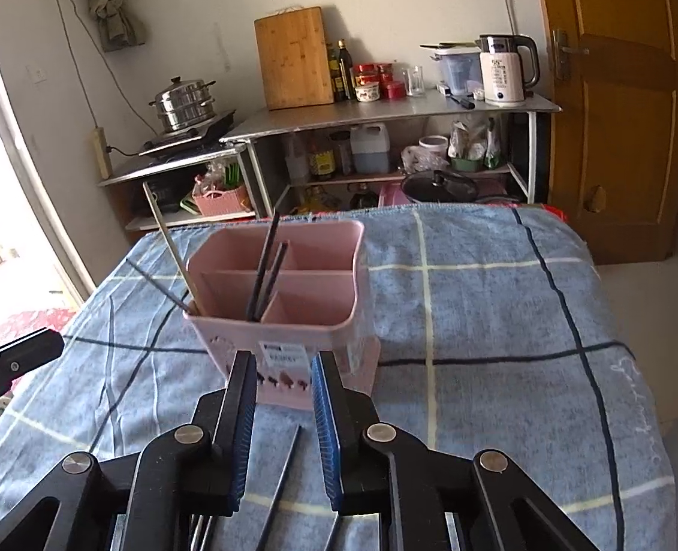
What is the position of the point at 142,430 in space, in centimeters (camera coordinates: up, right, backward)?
(-16.1, -19.4, -31.3)

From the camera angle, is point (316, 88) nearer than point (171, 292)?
No

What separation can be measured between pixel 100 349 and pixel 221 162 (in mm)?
1087

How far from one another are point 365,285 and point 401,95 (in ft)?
4.28

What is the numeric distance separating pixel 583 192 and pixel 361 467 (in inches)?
61.94

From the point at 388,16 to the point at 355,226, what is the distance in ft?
4.67

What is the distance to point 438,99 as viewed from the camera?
4.060 feet

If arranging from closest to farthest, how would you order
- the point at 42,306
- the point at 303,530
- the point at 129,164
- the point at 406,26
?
the point at 303,530 → the point at 406,26 → the point at 129,164 → the point at 42,306

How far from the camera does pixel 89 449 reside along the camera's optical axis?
29.3 cm

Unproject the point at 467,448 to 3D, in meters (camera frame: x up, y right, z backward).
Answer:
(-0.138, 0.108, -0.263)

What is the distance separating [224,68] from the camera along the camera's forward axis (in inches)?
57.80

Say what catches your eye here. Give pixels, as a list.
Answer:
- pale wooden chopstick (173,250)

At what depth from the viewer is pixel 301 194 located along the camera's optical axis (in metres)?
1.66

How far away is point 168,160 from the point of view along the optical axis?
127.6cm

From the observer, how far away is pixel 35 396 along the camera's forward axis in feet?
1.17

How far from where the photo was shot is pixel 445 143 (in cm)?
147.7

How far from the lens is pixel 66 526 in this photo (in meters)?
0.04

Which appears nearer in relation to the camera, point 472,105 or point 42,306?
point 472,105
